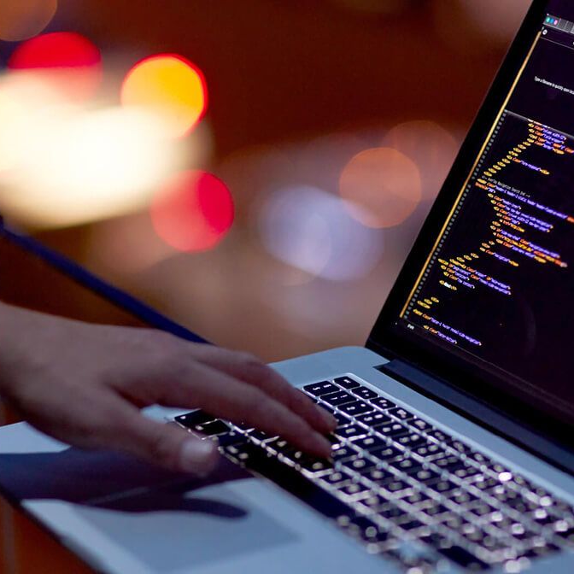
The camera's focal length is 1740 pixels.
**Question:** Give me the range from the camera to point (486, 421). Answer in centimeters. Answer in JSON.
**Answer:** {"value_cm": 101.0}

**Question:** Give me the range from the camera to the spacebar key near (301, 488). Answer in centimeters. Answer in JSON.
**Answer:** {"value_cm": 93.5}

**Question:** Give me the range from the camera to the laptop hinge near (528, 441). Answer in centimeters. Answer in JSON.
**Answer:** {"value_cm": 99.1}

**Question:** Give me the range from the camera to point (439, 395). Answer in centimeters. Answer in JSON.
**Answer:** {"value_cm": 103.9}

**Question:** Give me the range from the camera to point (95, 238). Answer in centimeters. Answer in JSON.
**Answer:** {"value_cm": 139.0}

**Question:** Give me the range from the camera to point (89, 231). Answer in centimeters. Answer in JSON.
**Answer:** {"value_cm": 139.5}

